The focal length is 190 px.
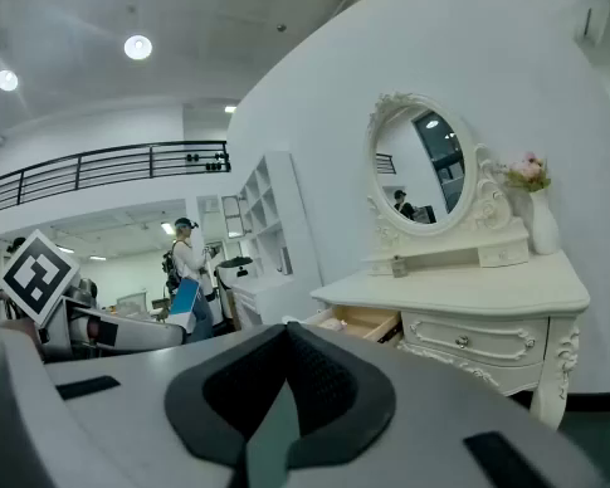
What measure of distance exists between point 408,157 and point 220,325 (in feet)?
8.917

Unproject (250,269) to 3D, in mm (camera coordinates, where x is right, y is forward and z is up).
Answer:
(-760, 2612, -372)

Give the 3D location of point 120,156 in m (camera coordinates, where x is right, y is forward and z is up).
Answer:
(-3.607, 2.511, 1.673)

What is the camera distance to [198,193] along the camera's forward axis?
312.9 centimetres

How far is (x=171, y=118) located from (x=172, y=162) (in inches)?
54.46

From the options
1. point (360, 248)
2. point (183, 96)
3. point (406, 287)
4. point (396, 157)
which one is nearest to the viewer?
point (406, 287)

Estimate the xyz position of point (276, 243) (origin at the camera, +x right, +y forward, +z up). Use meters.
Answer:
(-0.321, 2.094, 0.005)

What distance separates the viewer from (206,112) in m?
3.748

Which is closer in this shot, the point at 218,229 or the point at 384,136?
the point at 384,136

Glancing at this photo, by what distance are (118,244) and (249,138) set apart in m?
4.303

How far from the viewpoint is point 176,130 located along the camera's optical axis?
3.299 metres

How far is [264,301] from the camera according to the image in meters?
1.335

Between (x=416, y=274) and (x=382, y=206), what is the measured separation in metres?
0.381

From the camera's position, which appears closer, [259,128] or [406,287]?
[406,287]

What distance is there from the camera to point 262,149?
209.0cm

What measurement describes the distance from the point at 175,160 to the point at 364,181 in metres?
3.796

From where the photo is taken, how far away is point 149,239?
3.799 meters

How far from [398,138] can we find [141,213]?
14.706ft

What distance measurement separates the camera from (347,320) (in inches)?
31.62

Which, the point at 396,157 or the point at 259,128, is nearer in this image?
the point at 396,157

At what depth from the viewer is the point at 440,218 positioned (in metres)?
0.734

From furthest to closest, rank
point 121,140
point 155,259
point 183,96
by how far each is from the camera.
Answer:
point 155,259, point 183,96, point 121,140

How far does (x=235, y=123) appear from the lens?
9.031 feet
